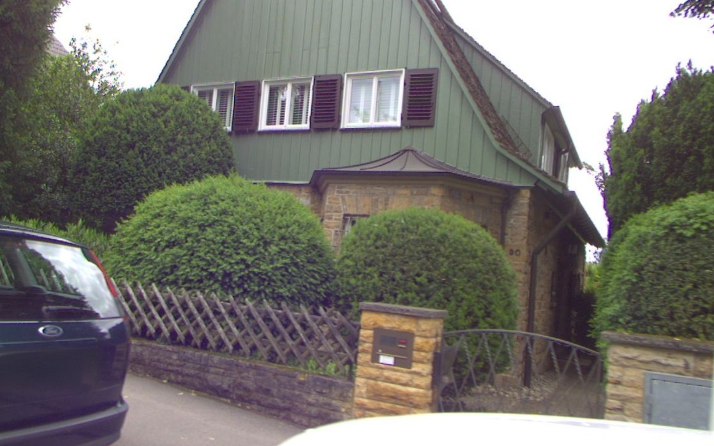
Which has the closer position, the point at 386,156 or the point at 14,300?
the point at 14,300

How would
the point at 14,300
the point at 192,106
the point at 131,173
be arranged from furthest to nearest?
the point at 192,106 → the point at 131,173 → the point at 14,300

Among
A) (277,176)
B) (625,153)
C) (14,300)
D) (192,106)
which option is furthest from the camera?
(625,153)

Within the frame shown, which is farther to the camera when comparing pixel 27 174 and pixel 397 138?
pixel 27 174

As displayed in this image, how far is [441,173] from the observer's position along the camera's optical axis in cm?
988

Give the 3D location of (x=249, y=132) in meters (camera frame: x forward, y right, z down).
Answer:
(13.02, -2.27, -1.83)

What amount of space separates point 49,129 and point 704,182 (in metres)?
13.3

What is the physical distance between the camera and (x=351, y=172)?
412 inches

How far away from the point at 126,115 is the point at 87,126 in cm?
121

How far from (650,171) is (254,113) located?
8517 millimetres

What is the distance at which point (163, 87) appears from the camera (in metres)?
11.9

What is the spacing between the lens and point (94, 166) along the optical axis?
10665 millimetres

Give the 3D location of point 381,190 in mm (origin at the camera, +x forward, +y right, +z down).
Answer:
(10513, 368, -504)

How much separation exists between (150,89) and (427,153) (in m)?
5.35

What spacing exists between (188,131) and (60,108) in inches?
184

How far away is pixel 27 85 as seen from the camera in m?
11.3

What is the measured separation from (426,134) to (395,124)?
0.68 meters

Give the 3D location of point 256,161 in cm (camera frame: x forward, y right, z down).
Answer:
(1299, -210, -123)

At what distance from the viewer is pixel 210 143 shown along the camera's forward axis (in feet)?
36.7

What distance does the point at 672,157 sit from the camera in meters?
14.2

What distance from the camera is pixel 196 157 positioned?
35.6 ft

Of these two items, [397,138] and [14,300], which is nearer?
[14,300]

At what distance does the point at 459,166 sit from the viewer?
37.5ft
